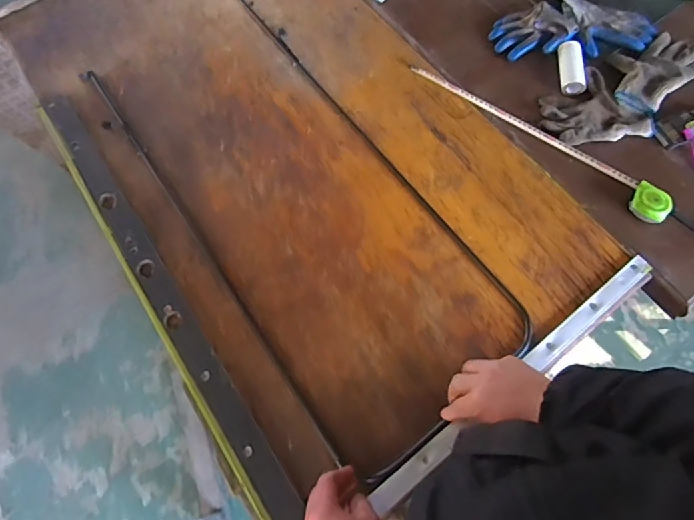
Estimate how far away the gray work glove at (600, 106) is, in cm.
87.4
